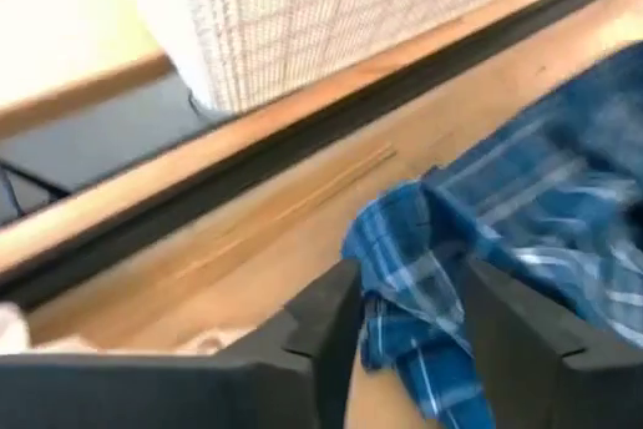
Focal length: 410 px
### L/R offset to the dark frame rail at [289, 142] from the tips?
Maybe 6.8 centimetres left.

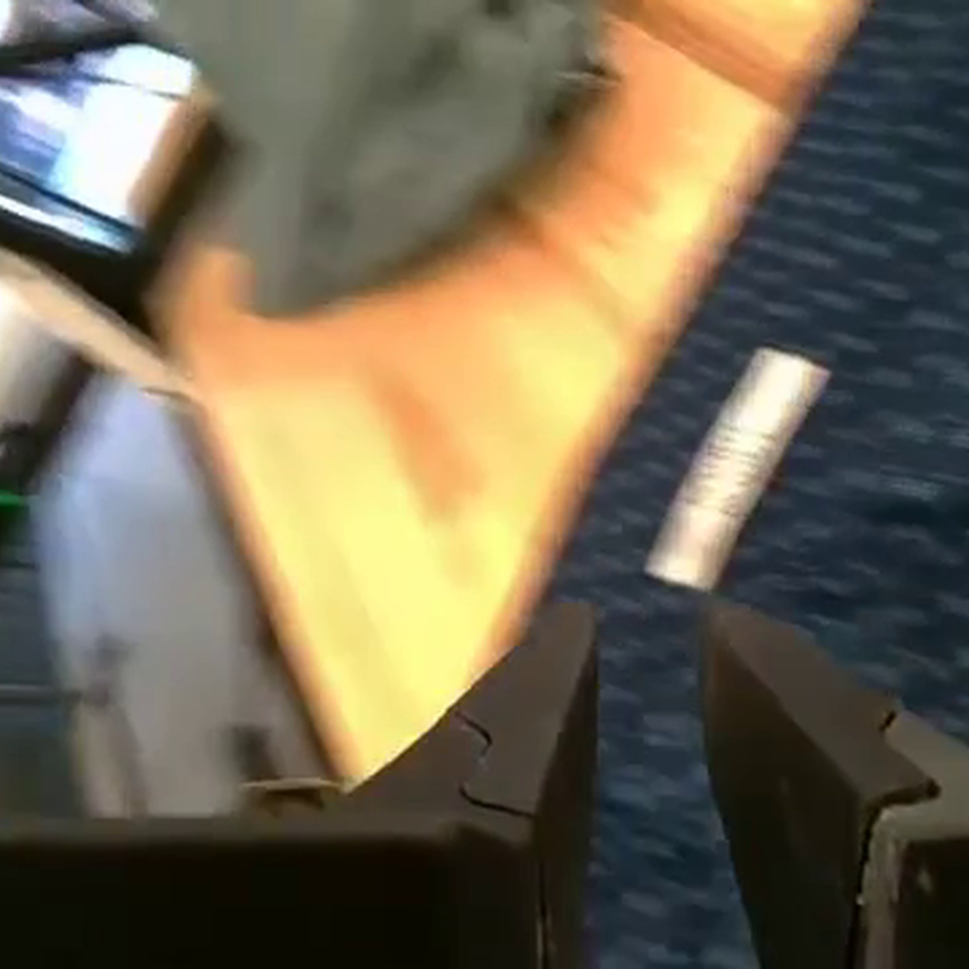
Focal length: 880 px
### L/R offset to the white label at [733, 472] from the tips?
Maybe 4.3 centimetres right.

